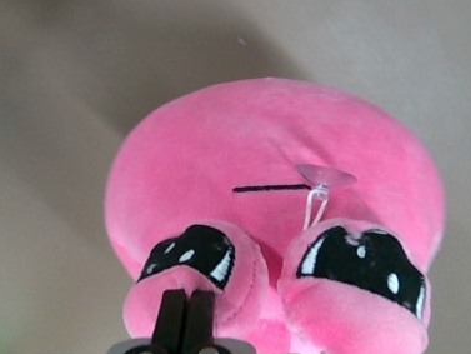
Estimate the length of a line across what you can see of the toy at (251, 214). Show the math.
True span ≈ 15.3 cm
Edge pixels: (108, 187), (437, 251)
Apparent span = √((437 − 108)² + (251 − 187)²) = 335 px
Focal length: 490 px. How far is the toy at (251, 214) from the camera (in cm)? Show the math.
Distance from the camera = focal length × true span ÷ apparent span = 490 × 15.3 ÷ 335 = 22.4 cm
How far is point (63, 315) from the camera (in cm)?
61.9
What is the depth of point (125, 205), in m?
0.217
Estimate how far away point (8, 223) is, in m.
0.594
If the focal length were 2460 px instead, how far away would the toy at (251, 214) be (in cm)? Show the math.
Distance from the camera = focal length × true span ÷ apparent span = 2460 × 15.3 ÷ 335 = 112.4 cm
